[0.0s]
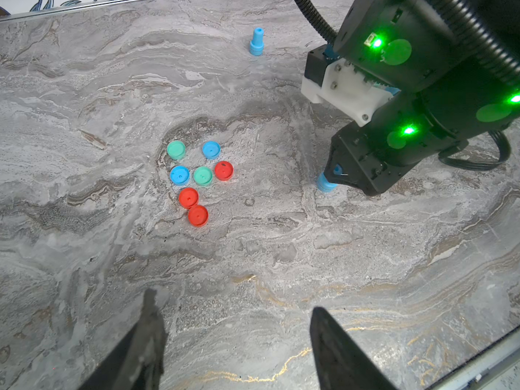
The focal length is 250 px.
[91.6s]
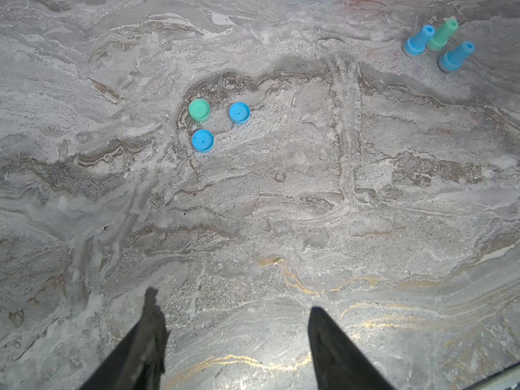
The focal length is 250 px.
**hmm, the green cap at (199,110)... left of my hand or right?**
left

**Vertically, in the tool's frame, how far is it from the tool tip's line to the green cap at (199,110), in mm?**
25 mm up

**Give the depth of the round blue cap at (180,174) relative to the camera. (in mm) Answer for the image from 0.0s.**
roughly 339 mm

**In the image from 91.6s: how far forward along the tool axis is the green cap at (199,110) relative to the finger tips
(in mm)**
roughly 250 mm

